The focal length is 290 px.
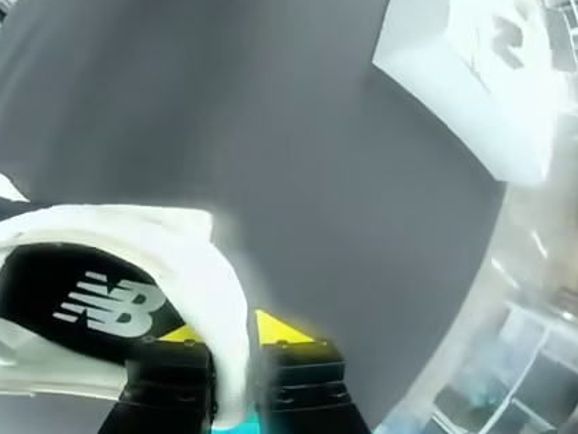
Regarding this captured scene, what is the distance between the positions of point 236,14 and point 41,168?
0.221 metres

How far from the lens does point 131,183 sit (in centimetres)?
21.0

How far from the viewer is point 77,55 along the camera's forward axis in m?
0.169

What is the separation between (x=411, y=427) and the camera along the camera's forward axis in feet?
4.140

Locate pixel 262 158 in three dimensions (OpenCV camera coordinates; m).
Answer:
(-0.022, -0.050, 0.244)

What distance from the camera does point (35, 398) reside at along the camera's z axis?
0.657 ft

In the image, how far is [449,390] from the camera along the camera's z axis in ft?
5.920

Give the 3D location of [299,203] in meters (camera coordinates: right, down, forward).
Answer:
(0.010, -0.012, 0.264)

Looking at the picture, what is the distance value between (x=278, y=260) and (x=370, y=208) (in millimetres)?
109

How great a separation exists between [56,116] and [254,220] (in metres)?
0.199

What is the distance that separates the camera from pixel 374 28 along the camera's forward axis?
0.258 meters

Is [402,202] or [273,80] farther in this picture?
[402,202]

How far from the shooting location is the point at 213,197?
9.29 inches

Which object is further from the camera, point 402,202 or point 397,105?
point 402,202

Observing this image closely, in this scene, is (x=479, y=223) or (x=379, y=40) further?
(x=479, y=223)

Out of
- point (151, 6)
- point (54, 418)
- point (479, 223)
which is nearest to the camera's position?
point (151, 6)

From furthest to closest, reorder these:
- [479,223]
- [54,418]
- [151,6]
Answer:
[479,223] → [54,418] → [151,6]

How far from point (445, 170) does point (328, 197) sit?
173mm

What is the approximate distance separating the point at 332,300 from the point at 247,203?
0.140m

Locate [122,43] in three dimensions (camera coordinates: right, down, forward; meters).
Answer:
(-0.134, -0.148, 0.182)

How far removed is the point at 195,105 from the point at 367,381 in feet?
1.326

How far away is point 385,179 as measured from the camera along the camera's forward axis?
29.3 centimetres

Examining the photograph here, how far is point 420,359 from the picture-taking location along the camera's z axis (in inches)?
15.46
